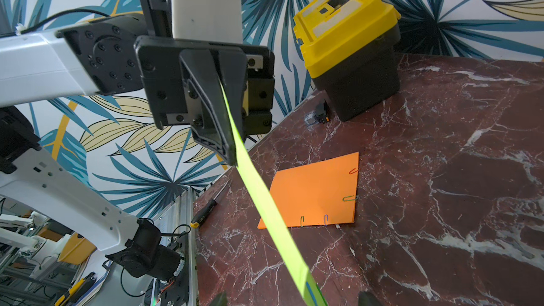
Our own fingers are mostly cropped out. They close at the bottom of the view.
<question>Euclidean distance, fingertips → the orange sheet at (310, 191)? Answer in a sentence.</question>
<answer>The orange sheet at (310, 191) is located 34.5 centimeters from the end effector's fingertips.</answer>
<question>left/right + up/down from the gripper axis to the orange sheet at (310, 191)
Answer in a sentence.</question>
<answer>The gripper should go 3.6 centimeters to the right and 12.4 centimeters down.</answer>
